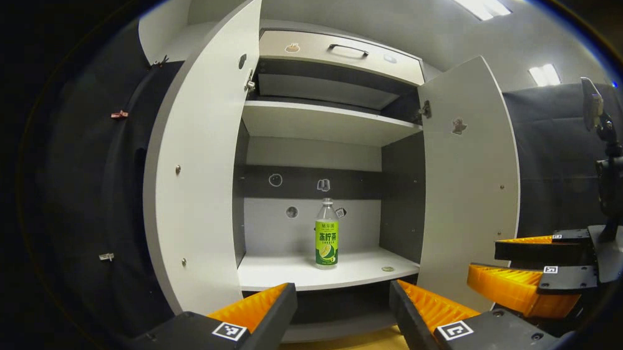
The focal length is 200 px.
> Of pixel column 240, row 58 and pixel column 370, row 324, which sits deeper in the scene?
pixel column 370, row 324
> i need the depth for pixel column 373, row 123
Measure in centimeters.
51.8 centimeters
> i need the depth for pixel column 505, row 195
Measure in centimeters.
22.8 centimeters
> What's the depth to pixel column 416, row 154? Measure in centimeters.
52.3 centimeters
